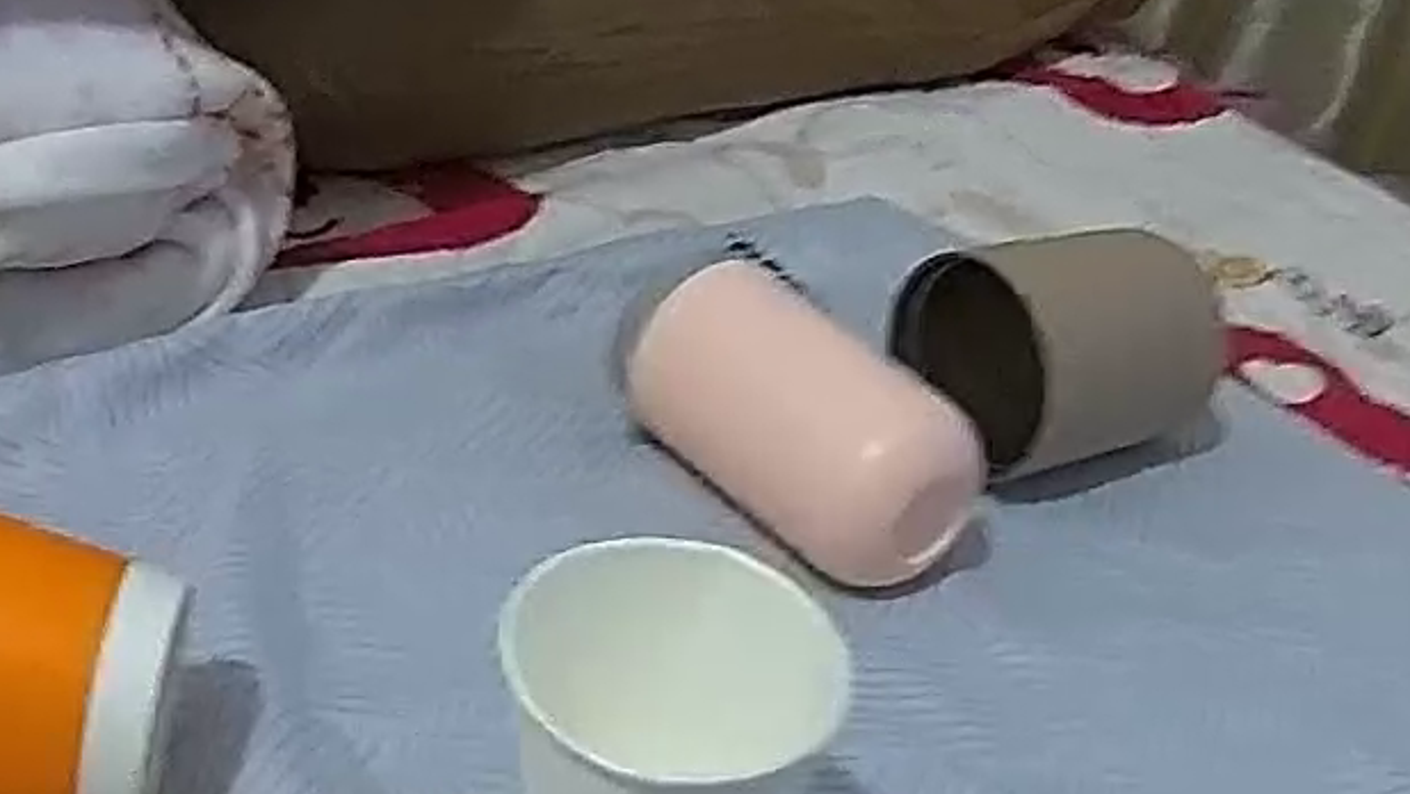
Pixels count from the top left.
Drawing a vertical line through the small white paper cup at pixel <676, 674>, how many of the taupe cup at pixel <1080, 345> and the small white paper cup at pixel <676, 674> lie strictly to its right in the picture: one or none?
one
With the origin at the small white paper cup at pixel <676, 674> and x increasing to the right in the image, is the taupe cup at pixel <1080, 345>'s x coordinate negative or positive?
positive
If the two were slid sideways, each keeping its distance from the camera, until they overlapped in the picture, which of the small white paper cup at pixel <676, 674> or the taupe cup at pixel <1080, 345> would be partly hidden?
the taupe cup
